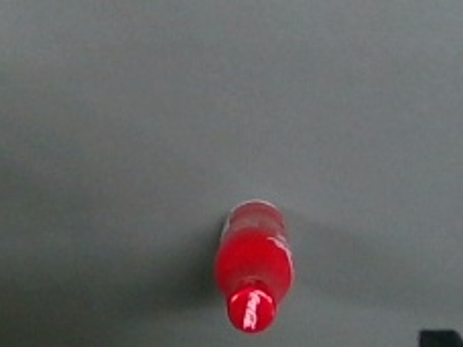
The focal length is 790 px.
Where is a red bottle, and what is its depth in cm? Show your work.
Pixel: (252, 260)
Edge pixels: (215, 275), (290, 259)
Size in the image = sqrt((290 - 215)^2 + (275 - 259)^2) = 77 px
Physical size ≈ 4.9 cm
Depth = focal length * physical size / size in the image = 790 * 4.9 / 77 = 50.3 cm
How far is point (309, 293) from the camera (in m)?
0.63
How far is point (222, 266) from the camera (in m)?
0.50
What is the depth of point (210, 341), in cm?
63.1
